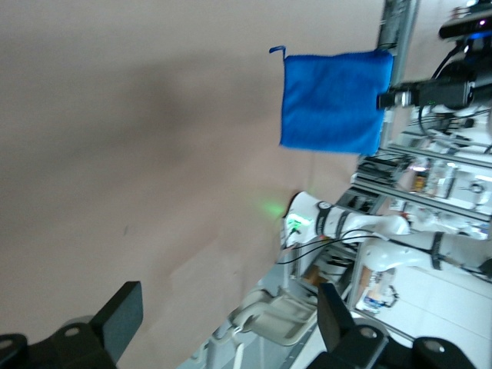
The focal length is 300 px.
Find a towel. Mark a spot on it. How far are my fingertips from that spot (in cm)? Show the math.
Where the fingertips would meet: at (229, 300), depth ≈ 16.4 cm
Towel: at (330, 114), depth ≈ 44.7 cm
Forward = object depth - fingertip depth = 44.7 - 16.4 = 28.3 cm
Right of the fingertips ≈ 13.4 cm
Down from the fingertips ≈ -17.2 cm
Straight-line distance = sqrt(forward^2 + right^2 + down^2) = sqrt(28.3^2 + 13.4^2 + (-17.2)^2) = 35.7 cm
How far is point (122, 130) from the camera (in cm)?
50.8
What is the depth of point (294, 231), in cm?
113.3
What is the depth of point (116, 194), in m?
0.532
